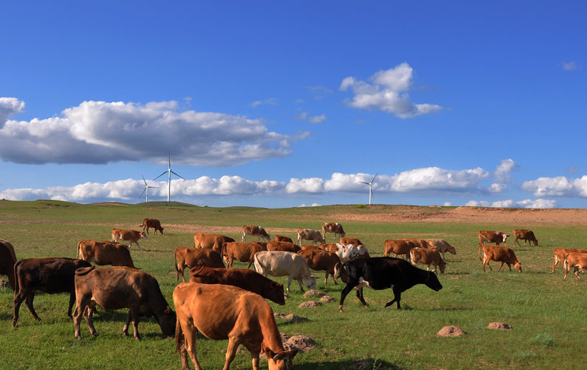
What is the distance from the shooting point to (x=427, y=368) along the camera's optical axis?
943 centimetres

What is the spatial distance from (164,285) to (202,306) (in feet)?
29.0

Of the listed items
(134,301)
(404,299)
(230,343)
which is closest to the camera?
(230,343)

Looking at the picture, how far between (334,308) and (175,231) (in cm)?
3791

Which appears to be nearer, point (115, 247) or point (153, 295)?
point (153, 295)

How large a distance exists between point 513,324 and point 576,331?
135 centimetres

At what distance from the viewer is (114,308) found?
34.0 ft

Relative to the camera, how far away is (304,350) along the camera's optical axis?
1000 centimetres

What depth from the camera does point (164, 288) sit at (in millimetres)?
16375

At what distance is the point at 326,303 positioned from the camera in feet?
50.0

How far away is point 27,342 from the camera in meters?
10.2

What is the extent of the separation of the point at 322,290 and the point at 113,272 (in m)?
8.84

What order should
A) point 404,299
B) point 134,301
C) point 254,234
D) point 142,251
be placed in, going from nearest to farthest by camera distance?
point 134,301
point 404,299
point 142,251
point 254,234

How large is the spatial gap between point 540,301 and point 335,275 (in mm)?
6924

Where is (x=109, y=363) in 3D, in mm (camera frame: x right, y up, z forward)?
(-3459, -3362, 9151)

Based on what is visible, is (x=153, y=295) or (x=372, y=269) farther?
(x=372, y=269)

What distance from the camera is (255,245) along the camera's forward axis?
21.3 metres

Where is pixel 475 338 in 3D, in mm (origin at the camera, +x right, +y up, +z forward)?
(3961, -3377, 11188)

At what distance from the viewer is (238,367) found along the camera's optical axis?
9323 millimetres

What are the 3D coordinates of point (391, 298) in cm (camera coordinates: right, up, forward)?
(318, -374, 1659)

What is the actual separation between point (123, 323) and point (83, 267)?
168cm

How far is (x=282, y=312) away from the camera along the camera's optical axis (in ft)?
44.9

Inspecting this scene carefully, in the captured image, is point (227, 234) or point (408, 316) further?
point (227, 234)
